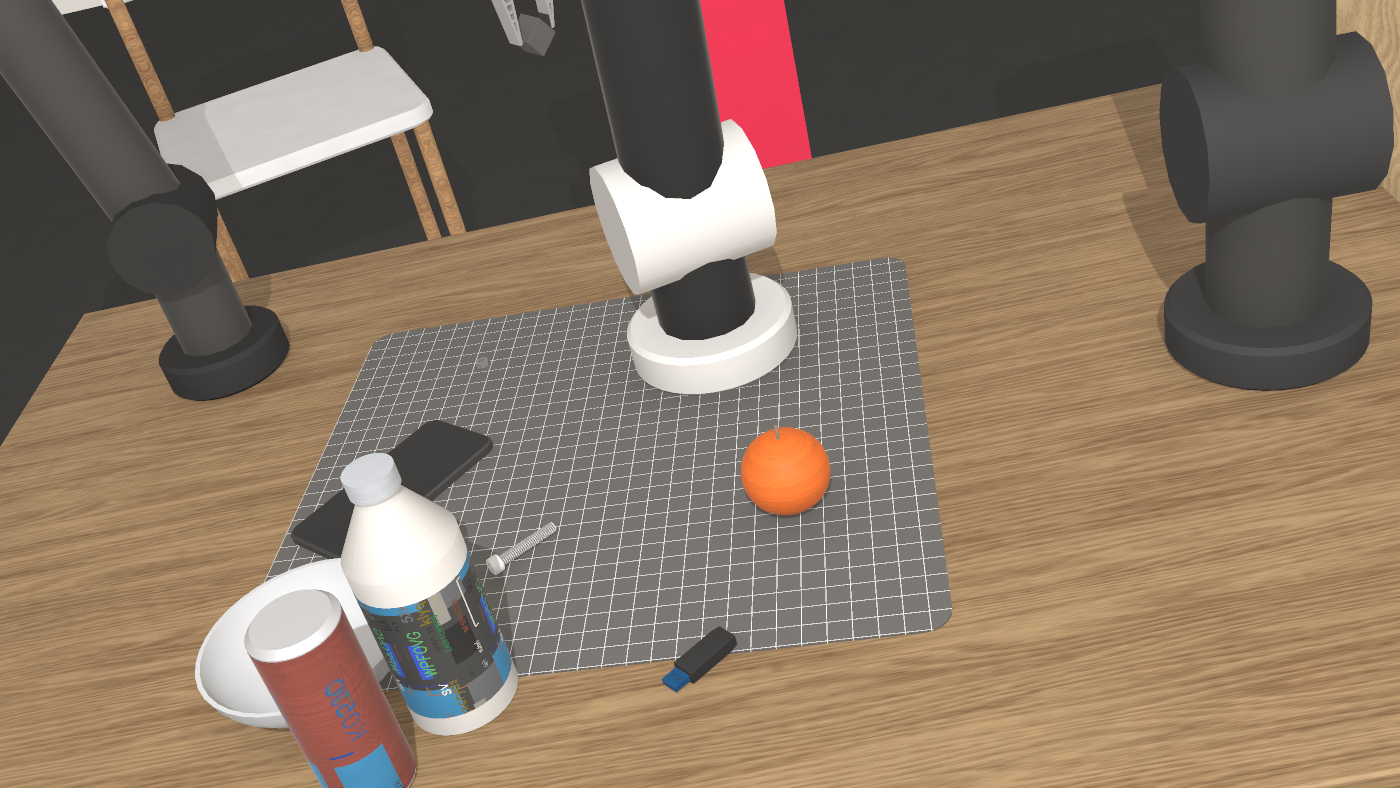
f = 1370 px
farther from camera: the cube located at (535, 34) or the surface at (222, 298)?
(A) the cube located at (535, 34)
(B) the surface at (222, 298)

A

Say the depth of the bolt located at (520, 548).
(A) 94.0 cm
(B) 145.7 cm
(C) 225.8 cm

A

Distance of the bottle located at (424, 602) from the lens?
(A) 40.0 cm
(B) 76.4 cm

B

